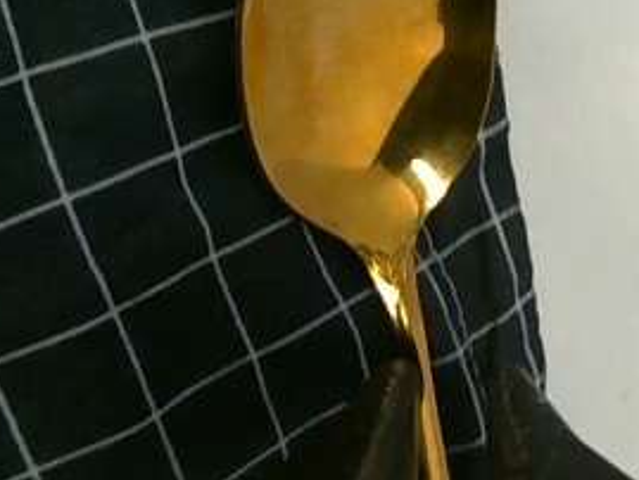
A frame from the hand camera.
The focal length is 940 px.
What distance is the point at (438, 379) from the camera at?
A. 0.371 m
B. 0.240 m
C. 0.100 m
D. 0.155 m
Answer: D
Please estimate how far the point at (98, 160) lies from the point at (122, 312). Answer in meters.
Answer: 0.021 m
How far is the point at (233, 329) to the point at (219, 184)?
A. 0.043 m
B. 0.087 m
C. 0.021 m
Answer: C
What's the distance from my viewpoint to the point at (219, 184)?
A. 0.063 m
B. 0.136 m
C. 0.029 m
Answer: B
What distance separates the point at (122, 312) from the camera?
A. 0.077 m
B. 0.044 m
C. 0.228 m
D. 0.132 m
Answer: D
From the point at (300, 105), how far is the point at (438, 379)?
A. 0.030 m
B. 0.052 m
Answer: B
